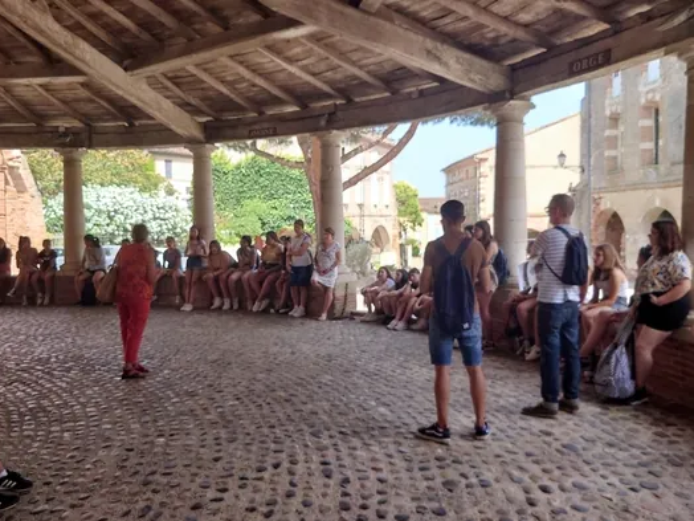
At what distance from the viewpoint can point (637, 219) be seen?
24.7m

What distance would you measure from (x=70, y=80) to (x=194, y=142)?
11.6ft

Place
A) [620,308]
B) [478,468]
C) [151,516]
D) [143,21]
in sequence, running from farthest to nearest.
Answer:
[143,21] > [620,308] > [478,468] > [151,516]

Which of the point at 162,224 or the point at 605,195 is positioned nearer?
the point at 605,195

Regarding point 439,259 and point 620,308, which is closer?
point 439,259

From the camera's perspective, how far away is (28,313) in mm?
11696

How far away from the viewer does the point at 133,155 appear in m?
38.0

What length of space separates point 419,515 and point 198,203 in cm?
1041

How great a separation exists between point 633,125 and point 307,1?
2189 centimetres

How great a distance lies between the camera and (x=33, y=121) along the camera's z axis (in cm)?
1258

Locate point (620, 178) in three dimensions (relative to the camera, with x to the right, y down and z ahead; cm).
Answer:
(1095, -329, 2560)

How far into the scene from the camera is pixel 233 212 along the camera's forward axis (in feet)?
138

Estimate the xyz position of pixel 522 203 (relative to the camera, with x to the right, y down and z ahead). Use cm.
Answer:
(239, -78, 867)

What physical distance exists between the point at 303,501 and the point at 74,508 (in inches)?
50.2

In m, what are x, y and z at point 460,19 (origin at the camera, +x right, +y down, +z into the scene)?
(1.29, -2.76, 7.27)

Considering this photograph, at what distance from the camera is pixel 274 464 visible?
4114mm

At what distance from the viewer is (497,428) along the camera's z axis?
489 cm

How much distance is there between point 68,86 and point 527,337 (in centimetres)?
864

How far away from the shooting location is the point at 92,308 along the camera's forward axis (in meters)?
12.4

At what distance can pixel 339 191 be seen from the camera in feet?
37.2

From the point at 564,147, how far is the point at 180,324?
33751 mm

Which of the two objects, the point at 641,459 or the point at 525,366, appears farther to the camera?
the point at 525,366

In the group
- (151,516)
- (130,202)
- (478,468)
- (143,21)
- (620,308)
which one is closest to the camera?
(151,516)
